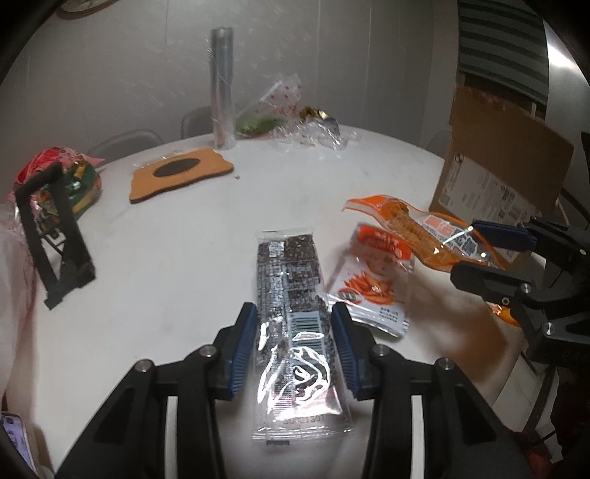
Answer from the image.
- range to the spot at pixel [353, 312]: 5.9 inches.
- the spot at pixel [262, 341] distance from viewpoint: 4.6 inches.
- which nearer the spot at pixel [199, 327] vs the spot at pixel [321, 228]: The spot at pixel [199, 327].
